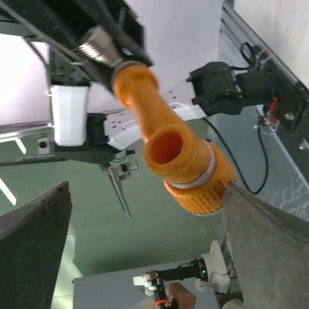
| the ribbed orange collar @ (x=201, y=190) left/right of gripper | right |
